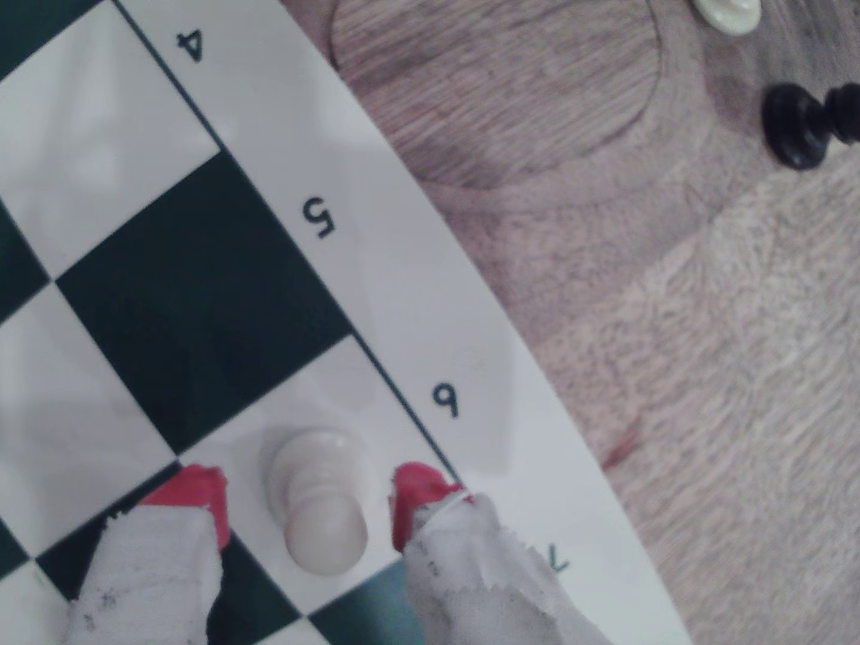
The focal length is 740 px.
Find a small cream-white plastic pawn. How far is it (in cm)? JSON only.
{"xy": [318, 496], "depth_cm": 10.0}
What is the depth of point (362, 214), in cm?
11.7
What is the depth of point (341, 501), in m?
0.100
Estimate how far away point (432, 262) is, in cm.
11.8
